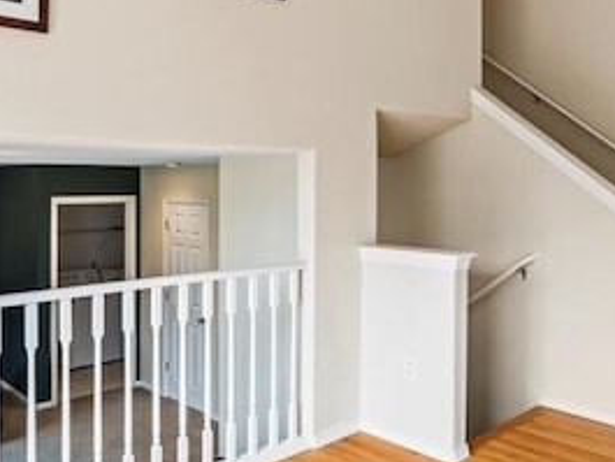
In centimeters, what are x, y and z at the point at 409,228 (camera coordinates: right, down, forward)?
(67, -3, 448)

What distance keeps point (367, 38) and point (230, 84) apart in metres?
0.90

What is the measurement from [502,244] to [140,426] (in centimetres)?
376

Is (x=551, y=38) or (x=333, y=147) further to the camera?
(x=551, y=38)

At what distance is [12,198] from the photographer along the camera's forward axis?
6.92 metres

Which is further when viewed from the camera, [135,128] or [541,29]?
[541,29]

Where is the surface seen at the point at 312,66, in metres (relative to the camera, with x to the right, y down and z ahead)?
(0.02, -0.77, 3.09)

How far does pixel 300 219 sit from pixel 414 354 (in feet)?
2.75

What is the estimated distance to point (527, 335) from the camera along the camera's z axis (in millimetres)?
3954

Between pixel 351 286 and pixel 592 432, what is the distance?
143cm

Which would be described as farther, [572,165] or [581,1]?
[581,1]

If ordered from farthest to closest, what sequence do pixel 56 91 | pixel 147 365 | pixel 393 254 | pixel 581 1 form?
1. pixel 147 365
2. pixel 581 1
3. pixel 393 254
4. pixel 56 91

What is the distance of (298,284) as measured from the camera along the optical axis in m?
3.23

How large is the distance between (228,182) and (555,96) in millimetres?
2422

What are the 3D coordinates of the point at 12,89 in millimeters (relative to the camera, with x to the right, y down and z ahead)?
(-981, -475, 2186)

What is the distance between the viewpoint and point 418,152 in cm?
433

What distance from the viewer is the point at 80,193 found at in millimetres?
6818

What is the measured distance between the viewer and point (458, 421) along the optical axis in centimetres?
315

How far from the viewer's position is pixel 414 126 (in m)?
3.91

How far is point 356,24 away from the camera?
327 cm

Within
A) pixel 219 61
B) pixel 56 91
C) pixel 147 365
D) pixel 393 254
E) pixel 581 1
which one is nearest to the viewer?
pixel 56 91

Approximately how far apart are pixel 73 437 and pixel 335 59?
14.9 feet

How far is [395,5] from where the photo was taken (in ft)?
11.3
